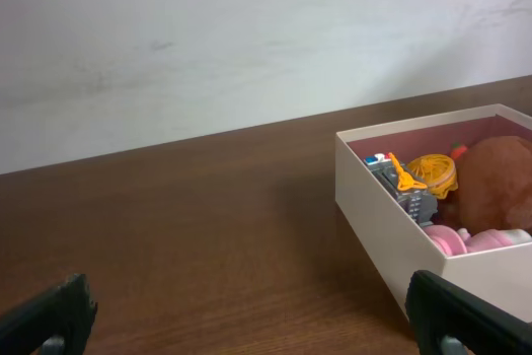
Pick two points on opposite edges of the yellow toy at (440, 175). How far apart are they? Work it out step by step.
Physical span ≈ 4.4 cm
Opposite edges: (423, 156), (454, 190)
Apparent span = √((454 - 423)² + (190 - 156)²) = 46 px
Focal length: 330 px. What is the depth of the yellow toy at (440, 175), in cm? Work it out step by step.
Depth = focal length × physical span / apparent span = 330 × 4.4 / 46 = 31.6 cm
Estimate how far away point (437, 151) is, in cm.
38.5
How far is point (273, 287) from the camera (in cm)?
30.7
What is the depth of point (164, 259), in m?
0.357
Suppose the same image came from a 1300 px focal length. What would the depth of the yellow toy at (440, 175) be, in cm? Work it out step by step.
Depth = focal length × physical span / apparent span = 1300 × 4.4 / 46 = 124.3 cm
